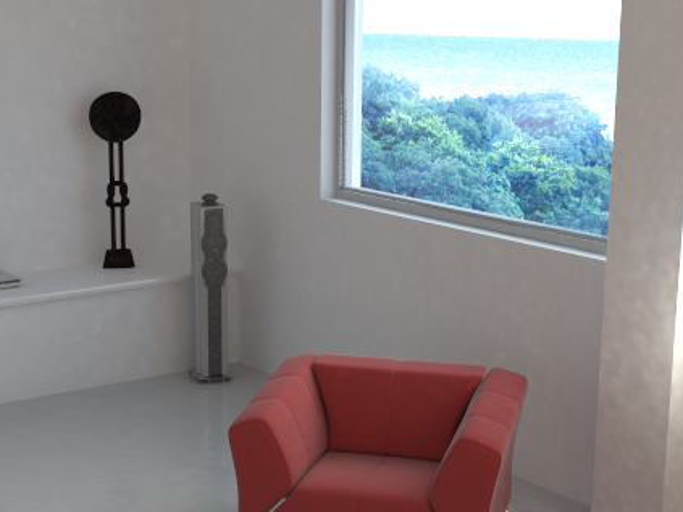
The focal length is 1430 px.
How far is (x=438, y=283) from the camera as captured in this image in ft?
25.3

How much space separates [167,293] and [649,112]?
12.4ft

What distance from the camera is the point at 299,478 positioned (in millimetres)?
6181

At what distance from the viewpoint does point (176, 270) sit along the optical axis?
912 centimetres

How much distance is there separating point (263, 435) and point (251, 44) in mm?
3536

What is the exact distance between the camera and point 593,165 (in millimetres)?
6925

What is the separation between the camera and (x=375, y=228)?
26.5ft

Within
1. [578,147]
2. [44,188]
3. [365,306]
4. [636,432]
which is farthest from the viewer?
[44,188]

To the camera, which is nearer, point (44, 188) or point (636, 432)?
point (636, 432)

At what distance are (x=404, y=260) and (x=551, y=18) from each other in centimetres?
158

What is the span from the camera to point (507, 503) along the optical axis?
21.5 ft

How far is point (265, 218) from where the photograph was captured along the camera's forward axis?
898cm

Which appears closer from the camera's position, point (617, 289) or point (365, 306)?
point (617, 289)

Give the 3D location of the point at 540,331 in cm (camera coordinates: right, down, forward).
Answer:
(96, 37, 714)

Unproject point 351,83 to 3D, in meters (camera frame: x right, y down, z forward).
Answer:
(0.05, -0.99, 8.34)

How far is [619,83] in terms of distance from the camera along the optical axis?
631 centimetres

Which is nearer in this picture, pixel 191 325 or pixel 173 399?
pixel 173 399

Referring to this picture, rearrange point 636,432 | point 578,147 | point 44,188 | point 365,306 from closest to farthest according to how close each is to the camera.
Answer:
point 636,432
point 578,147
point 365,306
point 44,188

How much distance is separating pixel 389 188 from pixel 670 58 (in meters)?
2.37

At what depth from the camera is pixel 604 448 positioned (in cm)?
659

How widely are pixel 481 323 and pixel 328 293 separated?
1321 millimetres

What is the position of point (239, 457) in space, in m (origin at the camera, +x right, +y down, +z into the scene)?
(-0.43, 0.86, 6.07)

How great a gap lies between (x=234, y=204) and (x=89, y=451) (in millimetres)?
2252
